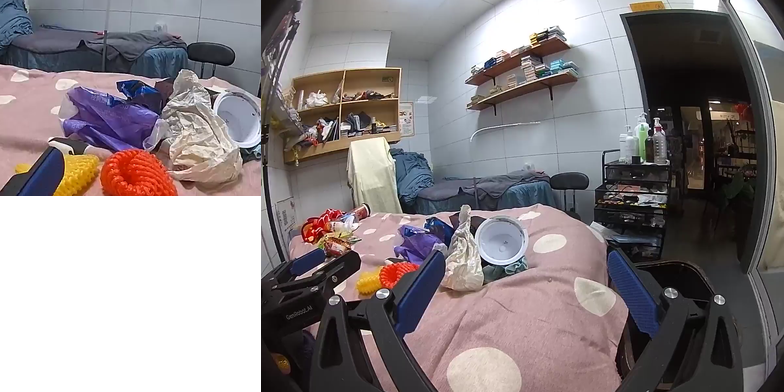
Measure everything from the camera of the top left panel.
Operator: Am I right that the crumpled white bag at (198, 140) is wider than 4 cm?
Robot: yes
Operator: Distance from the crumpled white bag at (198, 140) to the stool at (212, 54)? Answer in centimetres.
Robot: 125.9 cm
